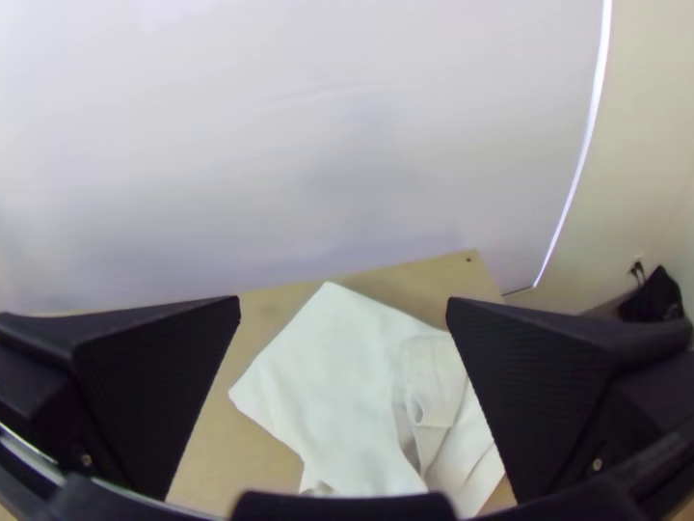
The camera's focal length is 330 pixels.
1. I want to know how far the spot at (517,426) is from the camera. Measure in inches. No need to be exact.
3
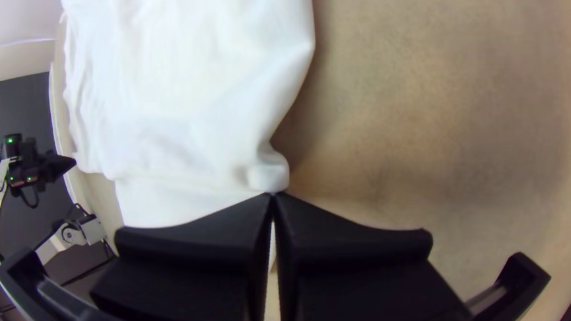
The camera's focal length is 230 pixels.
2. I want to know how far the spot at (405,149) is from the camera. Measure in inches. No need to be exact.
4
